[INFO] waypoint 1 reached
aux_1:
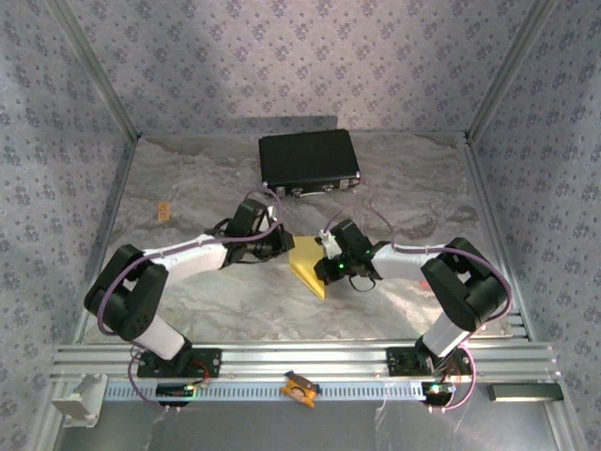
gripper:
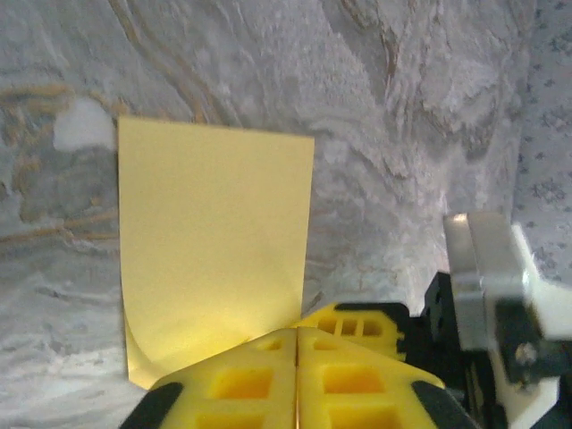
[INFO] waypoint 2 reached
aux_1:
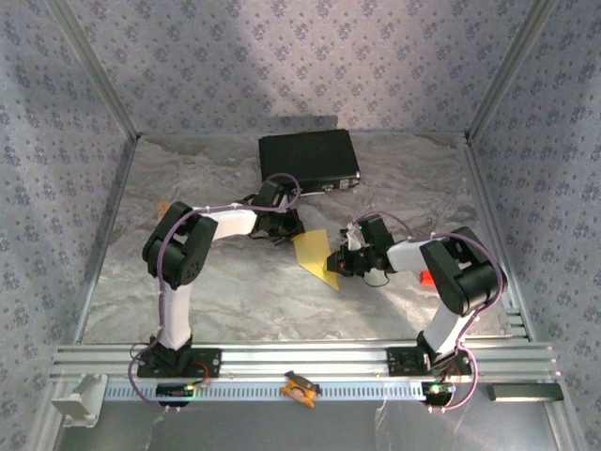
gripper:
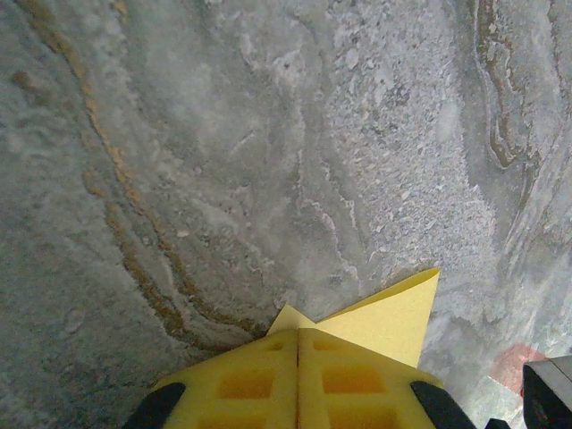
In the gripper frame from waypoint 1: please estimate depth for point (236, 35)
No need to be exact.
~15 centimetres
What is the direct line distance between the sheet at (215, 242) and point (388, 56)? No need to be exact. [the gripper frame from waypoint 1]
~18 centimetres
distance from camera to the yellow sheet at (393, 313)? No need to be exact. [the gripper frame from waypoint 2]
~12 centimetres
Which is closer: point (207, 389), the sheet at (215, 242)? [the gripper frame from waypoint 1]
point (207, 389)
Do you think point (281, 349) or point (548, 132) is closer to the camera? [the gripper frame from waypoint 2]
point (281, 349)
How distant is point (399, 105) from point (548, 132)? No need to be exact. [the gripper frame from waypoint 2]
~12 centimetres
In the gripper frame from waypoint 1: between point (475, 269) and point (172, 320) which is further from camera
point (172, 320)
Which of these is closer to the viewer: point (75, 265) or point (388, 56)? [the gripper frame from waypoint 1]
point (75, 265)
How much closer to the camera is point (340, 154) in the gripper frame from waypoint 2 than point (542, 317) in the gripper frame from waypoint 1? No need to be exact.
2 centimetres
